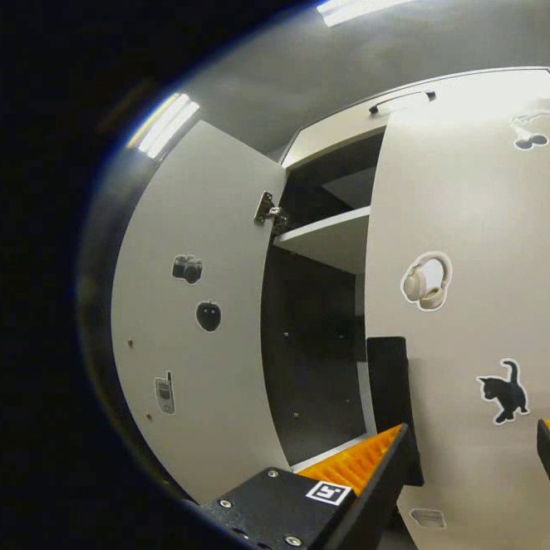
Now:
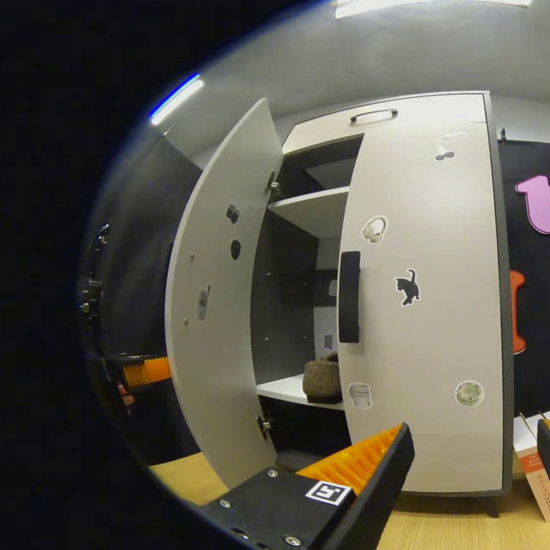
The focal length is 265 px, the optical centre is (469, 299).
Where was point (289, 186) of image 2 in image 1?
[303, 209]
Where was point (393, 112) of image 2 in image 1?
[429, 94]
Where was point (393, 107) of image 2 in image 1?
[427, 89]
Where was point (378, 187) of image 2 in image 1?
[422, 194]
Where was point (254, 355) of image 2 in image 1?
[281, 435]
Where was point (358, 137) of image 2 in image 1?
[380, 131]
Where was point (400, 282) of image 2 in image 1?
[489, 380]
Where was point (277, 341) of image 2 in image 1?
[315, 411]
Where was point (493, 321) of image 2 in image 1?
out of view
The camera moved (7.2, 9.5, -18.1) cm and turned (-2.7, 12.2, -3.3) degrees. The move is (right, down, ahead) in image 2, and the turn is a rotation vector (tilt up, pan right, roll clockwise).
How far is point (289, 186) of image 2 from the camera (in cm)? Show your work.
Match in image 1: (303, 209)
Lens distortion: too large to triangulate
Depth ≈ 50.5 cm
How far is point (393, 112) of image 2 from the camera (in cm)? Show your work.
Match in image 1: (429, 94)
Lens distortion: too large to triangulate
Depth ≈ 44.7 cm
